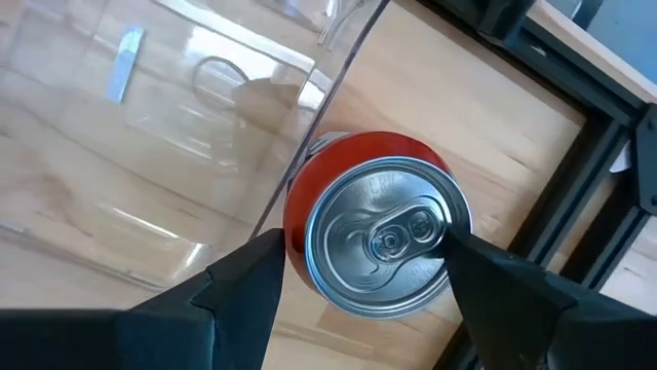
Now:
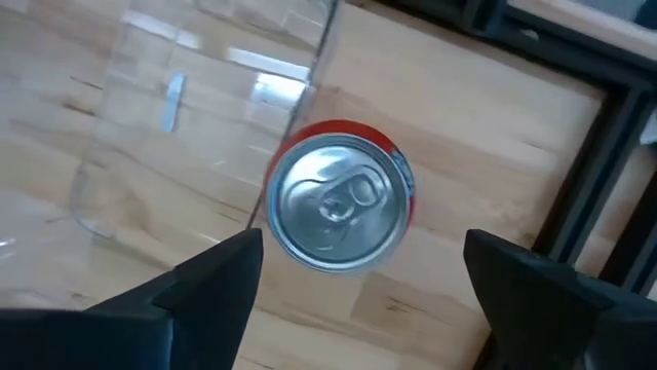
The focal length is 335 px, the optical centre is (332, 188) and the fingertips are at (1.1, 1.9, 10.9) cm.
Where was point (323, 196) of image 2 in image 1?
[375, 230]
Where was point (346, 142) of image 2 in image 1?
[409, 166]
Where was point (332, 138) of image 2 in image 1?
[393, 160]
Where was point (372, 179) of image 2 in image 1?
[433, 213]
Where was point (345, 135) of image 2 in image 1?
[410, 159]
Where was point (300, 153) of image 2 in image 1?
[351, 175]
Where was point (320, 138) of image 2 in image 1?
[380, 160]
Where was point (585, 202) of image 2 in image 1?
[557, 222]
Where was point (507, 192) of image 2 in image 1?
[488, 206]
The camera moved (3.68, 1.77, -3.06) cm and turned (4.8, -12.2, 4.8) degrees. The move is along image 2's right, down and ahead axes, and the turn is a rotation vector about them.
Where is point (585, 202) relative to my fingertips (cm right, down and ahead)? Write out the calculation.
Same point in image 1: (557, 222)
Lens distortion: small
Corrected for the turn = (557, 222) rotated by (-4.8, 12.2, -4.8) degrees = (688, 234)
Disparity in x = 688 - 585 = 103 px
Pixels from centre = 688 - 332 = 356 px
Depth = (focal length * move right - pixels from centre * move ahead) / disparity = (335 * 3.68 - 356 * (-3.06)) / 103 = (1232.8 - (-1089.36)) / 103 = 2322.16 / 103 = 22.5 cm
Right of the camera ≈ 17.2 cm
Down from the camera ≈ 1.0 cm
From the fingertips = (right, down, depth) - fingertips = (17.2, 1.0, 22.5) - (1.1, 1.9, 10.9) = (16.1, -0.9, 11.6) cm
Between the fingers? no
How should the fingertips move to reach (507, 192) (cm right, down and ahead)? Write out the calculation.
Same point in image 1: (488, 206)
Lens distortion: small
Corrected for the turn = (488, 206) rotated by (-4.8, 12.2, -4.8) degrees = (590, 221)
Disparity in x = 590 - 507 = 83 px
Pixels from centre = 590 - 332 = 258 px
Depth = (focal length * move right - pixels from centre * move ahead) / disparity = (335 * 3.68 - 258 * (-3.06)) / 83 = (1232.8 - (-789.48)) / 83 = 2022.28 / 83 = 24.4 cm
Right of the camera = (x - centre x) * depth / focal length = (507 - 332) * 24.4 / 335 = 12.7 cm
Down from the camera = (y - centre y) * depth / focal length = (192 - 188) * 24.4 / 335 = 0.3 cm
From the fingertips = (right, down, depth) - fingertips = (12.7, 0.3, 24.4) - (1.1, 1.9, 10.9) = (11.6, -1.6, 13.5) cm
Between the fingers? no
